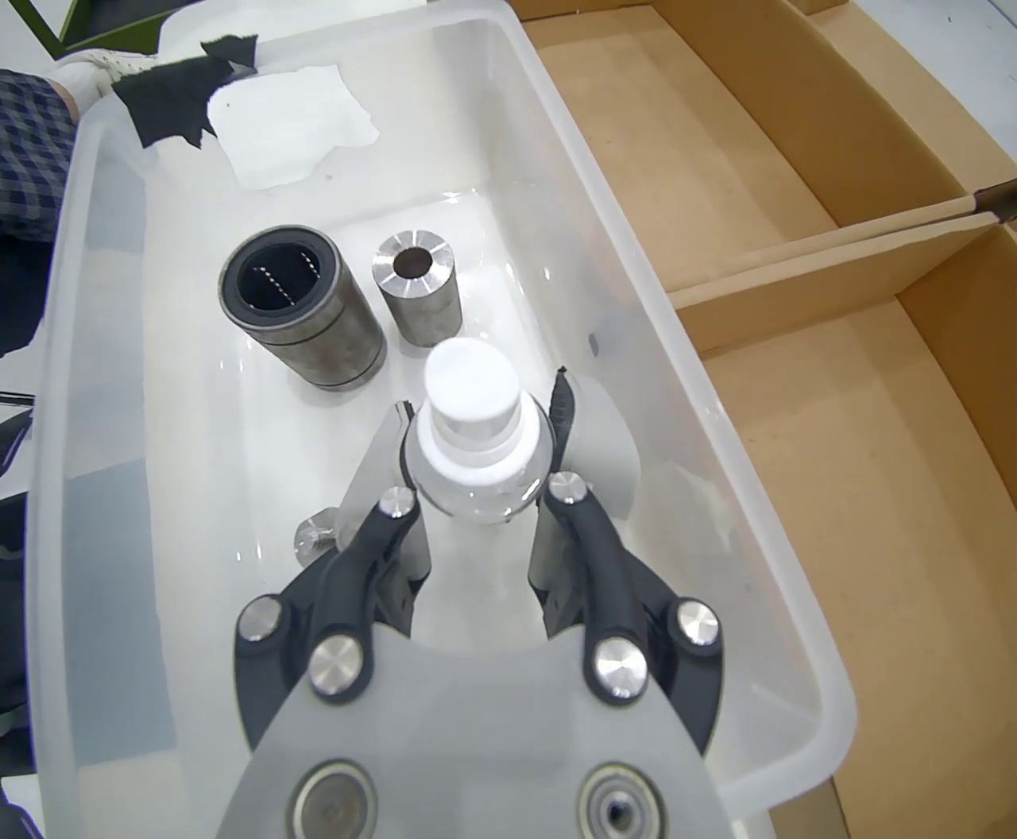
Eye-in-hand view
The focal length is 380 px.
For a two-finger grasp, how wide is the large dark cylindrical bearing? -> 0.050 m.
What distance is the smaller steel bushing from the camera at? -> 0.172 m.
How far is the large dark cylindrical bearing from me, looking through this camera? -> 0.148 m.
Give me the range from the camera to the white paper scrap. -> 0.197 m.
